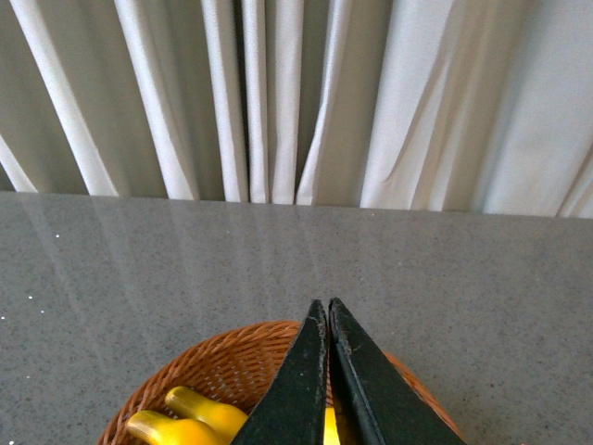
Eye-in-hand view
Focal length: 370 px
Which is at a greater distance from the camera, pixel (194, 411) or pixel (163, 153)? pixel (163, 153)
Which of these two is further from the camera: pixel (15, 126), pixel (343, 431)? pixel (15, 126)
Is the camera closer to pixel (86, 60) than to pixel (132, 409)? no
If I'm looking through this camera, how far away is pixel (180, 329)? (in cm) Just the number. 38.1
